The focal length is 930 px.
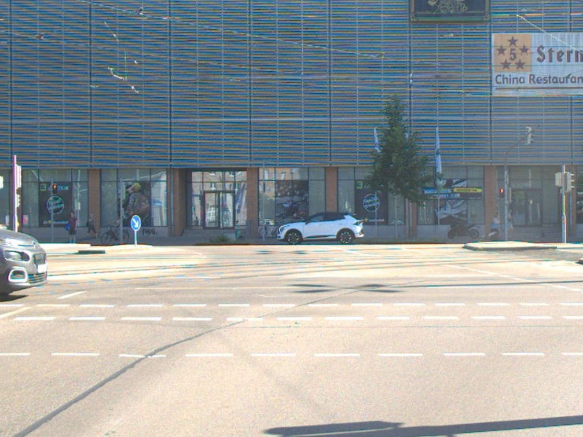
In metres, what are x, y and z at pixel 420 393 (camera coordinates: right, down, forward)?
(1.11, 1.43, 7.96)

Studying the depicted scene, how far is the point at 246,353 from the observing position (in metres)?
10.1

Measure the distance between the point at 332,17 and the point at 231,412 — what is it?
57124 millimetres

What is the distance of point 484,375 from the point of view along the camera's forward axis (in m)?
8.82

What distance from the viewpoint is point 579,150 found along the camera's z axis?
60.7m

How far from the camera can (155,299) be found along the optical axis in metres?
15.8

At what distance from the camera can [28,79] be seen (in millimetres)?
64821

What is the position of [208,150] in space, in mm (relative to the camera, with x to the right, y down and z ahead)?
(-5484, -4368, 63468)

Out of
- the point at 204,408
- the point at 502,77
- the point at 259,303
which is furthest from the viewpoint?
the point at 502,77

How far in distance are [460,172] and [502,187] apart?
875cm

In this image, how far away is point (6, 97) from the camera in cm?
6542

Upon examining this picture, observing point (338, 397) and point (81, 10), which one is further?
point (81, 10)

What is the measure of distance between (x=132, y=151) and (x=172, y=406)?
58.0 metres

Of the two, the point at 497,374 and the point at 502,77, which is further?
the point at 502,77

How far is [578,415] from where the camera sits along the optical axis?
7.03 m

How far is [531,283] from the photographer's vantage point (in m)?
18.6

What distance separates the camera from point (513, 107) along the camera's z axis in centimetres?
6135

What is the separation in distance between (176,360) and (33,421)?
2.97 metres

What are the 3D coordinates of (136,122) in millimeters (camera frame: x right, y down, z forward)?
(-10351, -6133, 64018)

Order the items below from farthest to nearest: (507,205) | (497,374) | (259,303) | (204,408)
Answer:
1. (507,205)
2. (259,303)
3. (497,374)
4. (204,408)

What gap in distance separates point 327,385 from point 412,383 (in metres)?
0.77

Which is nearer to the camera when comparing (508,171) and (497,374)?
(497,374)

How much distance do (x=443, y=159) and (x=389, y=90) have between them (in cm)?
573
